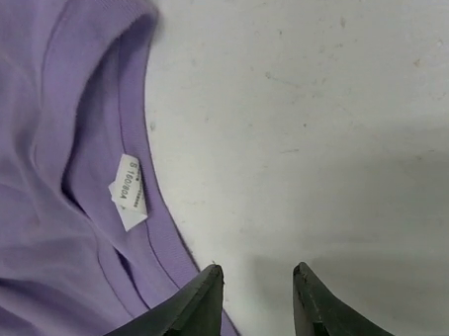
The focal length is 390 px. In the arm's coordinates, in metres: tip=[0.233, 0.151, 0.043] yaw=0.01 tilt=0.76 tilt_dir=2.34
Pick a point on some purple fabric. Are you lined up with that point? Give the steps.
Purple fabric: pixel (49, 54)
Where the gripper would land if it went straight down: (281, 255)
Error right in the picture ≈ -0.099 m
Error up in the picture ≈ 0.081 m
Picture right, in the arm's axes = (cos(yaw), sin(yaw)) = (cos(0.01), sin(0.01)) = (1.000, 0.010)
Picture up, in the arm's axes = (-sin(yaw), cos(yaw)) = (-0.010, 1.000)
Move = error right * picture right + error up * picture up = -0.099 * (1.000, 0.010) + 0.081 * (-0.010, 1.000) = (-0.100, 0.080) m
Target = tip + move = (0.233, 0.151) + (-0.100, 0.080) = (0.133, 0.231) m
Length of the move = sqrt((-0.100)^2 + 0.080^2) = 0.128 m
Lined up (within 0.02 m)? 0.128 >= 0.02, so no
